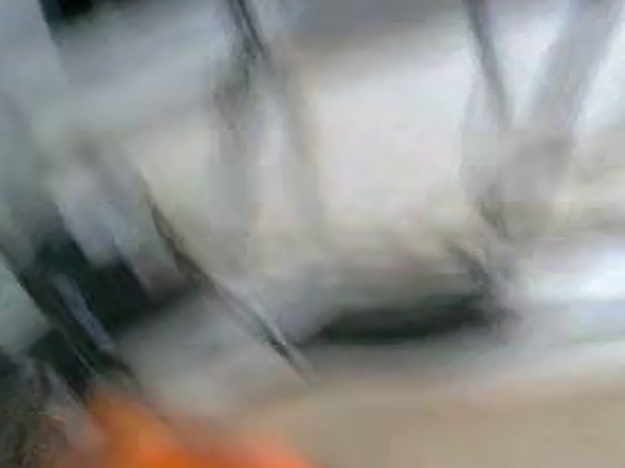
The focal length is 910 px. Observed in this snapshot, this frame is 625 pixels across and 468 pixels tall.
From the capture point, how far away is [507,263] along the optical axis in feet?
1.838

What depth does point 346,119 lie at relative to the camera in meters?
0.625

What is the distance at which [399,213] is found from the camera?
0.622 m

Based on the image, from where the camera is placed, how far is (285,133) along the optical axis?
675 mm

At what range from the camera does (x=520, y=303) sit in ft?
1.774

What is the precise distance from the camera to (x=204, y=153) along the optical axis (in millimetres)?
751

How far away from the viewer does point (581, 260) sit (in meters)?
0.533

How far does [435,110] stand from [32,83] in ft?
1.602

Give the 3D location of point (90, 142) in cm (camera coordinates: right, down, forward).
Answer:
(-21.3, -8.7, 85.7)

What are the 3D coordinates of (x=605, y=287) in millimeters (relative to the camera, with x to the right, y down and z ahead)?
(167, 31, 520)

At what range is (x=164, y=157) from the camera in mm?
794

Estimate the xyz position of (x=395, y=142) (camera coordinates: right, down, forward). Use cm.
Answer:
(5.3, -6.0, 60.0)

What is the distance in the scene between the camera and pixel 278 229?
28.34 inches
